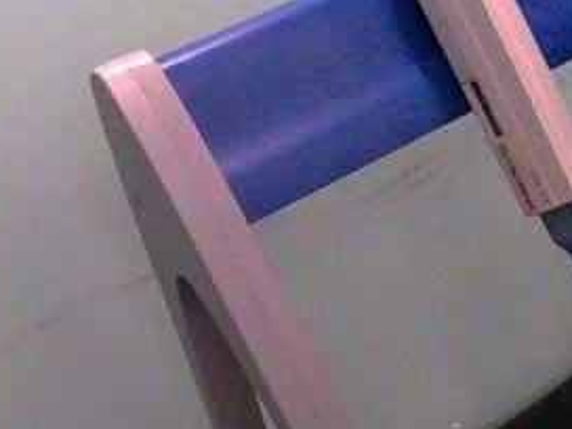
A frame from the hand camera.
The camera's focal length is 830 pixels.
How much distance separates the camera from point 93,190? Approximately 14.9 in
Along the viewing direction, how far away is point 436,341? Approximately 17.8 in
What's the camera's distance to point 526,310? Approximately 18.6 in
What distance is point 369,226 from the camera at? Approximately 17.0 in
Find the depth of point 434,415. Approximately 17.8 in
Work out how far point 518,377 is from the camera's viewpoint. Approximately 18.6 in
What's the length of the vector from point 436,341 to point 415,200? Approximately 3.0 in
